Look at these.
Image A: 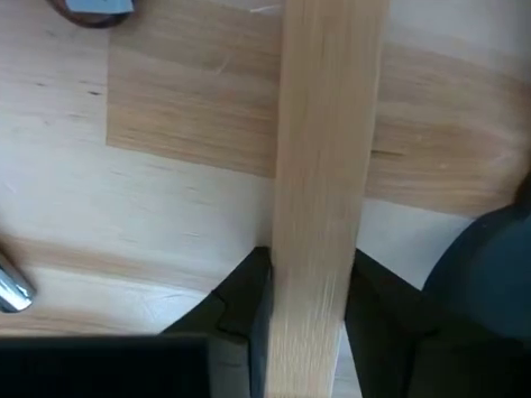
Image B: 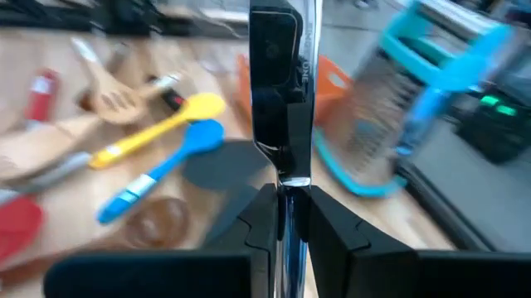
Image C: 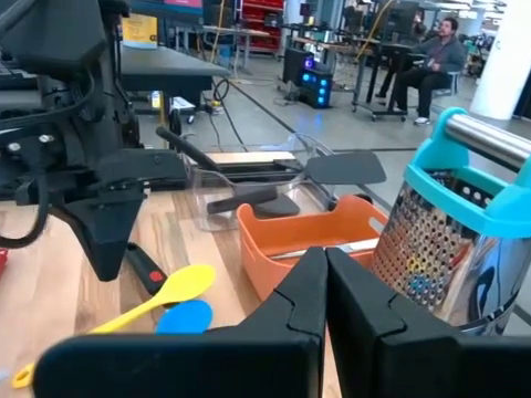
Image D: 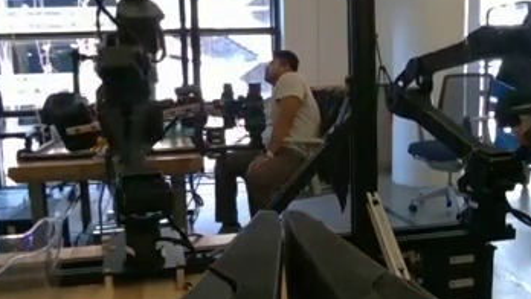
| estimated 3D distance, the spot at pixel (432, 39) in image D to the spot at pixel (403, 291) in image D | 4.642 m |
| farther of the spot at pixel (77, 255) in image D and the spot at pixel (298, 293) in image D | the spot at pixel (77, 255) in image D |
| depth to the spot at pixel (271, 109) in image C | 4.483 m |
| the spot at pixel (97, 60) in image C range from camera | 0.265 m |
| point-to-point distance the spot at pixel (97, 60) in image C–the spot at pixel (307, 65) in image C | 4.784 m |
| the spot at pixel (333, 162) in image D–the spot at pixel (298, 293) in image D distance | 0.751 m |
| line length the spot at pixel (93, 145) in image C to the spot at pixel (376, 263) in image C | 0.288 m |
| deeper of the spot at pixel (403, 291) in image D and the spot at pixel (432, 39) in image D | the spot at pixel (432, 39) in image D |
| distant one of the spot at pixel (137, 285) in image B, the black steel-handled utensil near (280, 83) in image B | the black steel-handled utensil near (280, 83) in image B |
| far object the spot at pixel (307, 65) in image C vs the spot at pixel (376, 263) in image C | the spot at pixel (307, 65) in image C |
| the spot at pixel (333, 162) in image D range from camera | 0.832 m |
